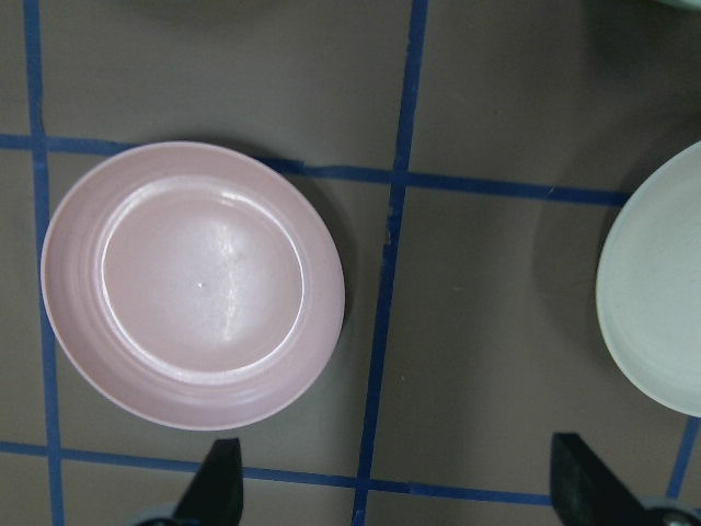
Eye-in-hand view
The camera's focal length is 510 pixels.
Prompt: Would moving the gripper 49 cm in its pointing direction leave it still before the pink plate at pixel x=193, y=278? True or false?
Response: false

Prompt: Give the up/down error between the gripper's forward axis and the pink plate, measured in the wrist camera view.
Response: 2.5 cm up

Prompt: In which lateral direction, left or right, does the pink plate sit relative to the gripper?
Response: left

